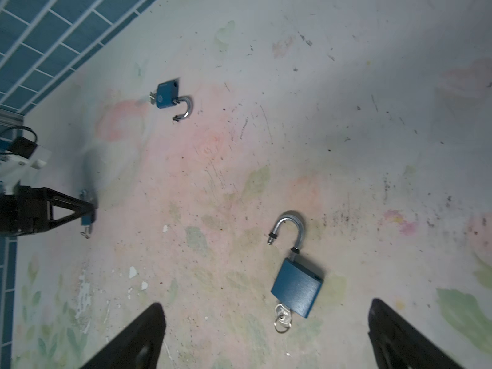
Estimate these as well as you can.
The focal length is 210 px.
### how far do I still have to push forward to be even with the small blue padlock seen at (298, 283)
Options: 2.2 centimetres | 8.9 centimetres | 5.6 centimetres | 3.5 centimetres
8.9 centimetres

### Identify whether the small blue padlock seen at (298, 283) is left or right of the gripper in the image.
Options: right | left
right

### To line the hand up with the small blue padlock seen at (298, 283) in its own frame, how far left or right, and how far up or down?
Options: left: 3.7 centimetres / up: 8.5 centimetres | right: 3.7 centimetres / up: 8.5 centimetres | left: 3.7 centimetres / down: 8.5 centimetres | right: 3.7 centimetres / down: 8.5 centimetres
right: 3.7 centimetres / down: 8.5 centimetres

